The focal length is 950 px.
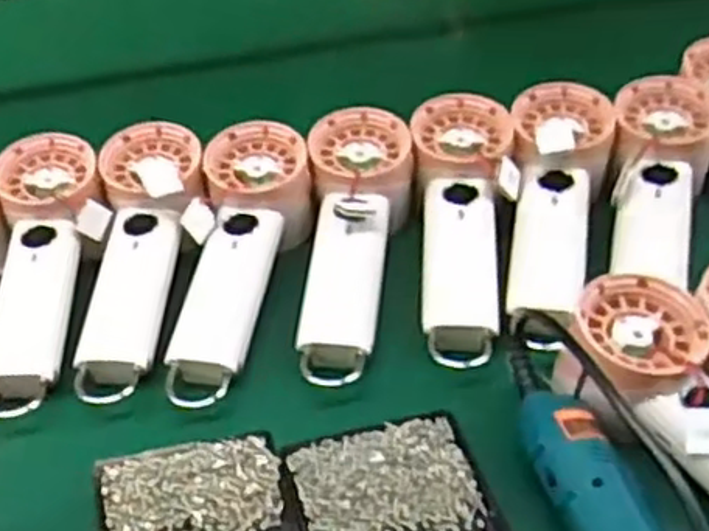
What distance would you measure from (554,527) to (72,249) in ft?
1.032

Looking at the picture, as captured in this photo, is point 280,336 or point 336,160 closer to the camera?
point 280,336

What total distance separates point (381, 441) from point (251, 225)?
0.172 metres

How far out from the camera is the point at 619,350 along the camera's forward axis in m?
0.467

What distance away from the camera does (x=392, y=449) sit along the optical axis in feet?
1.485

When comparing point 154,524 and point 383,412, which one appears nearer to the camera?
point 154,524

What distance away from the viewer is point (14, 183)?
0.583 metres

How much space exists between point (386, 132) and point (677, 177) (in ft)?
0.579

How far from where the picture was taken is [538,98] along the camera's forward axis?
62.8 cm

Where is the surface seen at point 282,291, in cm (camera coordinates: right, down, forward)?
(-4.3, 1.5, 56.6)

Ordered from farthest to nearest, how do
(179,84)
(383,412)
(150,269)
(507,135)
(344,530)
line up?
(179,84), (507,135), (150,269), (383,412), (344,530)

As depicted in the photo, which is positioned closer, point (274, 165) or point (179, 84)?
point (274, 165)

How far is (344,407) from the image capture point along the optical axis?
0.495 meters

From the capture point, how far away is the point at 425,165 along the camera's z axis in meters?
0.600

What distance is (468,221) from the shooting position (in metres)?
0.572

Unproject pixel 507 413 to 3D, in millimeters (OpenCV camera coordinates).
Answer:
(78, 76, 491)

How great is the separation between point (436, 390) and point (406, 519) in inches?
3.53

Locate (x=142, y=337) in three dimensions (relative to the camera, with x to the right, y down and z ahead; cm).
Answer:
(-11.7, 4.0, 51.9)

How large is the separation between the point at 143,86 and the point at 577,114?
0.427 metres

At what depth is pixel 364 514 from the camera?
0.430 meters

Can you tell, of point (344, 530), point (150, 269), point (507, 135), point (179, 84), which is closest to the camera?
point (344, 530)

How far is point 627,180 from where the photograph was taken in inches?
23.18

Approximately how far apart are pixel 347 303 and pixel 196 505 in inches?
6.06
